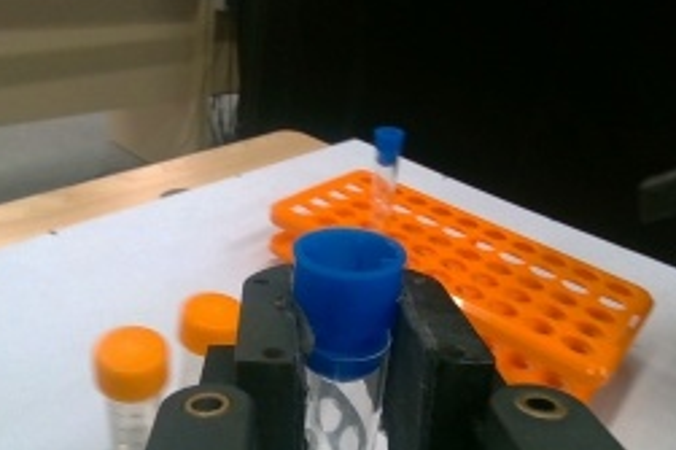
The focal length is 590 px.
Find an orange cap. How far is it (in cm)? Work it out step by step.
Location: (133, 354)
Opposite edges: (131, 327), (131, 400)
Size in pixels = 400 − 327 = 73 px
Physical size ≈ 2.1 cm
Depth = focal length × physical size ÷ size in pixels = 590 × 2.1 ÷ 73 = 17.0 cm
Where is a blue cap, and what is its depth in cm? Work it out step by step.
Location: (343, 327)
Opposite edges: (297, 304), (397, 304)
Size in pixels = 397 − 297 = 100 px
Physical size ≈ 1.6 cm
Depth = focal length × physical size ÷ size in pixels = 590 × 1.6 ÷ 100 = 9.4 cm
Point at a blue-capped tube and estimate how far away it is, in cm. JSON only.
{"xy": [343, 286], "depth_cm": 9.2}
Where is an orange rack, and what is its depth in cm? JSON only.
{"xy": [556, 313], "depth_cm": 35.7}
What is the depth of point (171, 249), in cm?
45.5
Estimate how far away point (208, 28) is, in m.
1.77
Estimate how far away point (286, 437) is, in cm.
8.1
